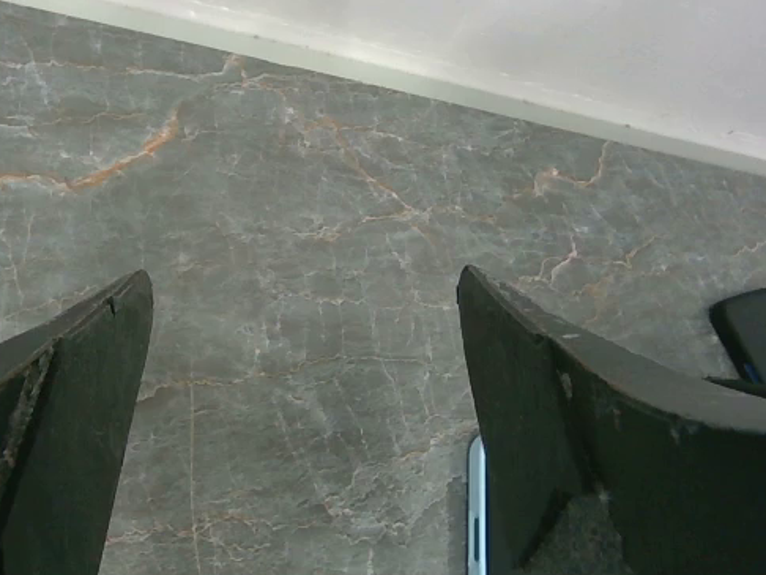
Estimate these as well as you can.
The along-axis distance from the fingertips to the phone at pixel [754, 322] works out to 5.3 in.
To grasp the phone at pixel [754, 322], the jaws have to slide right.
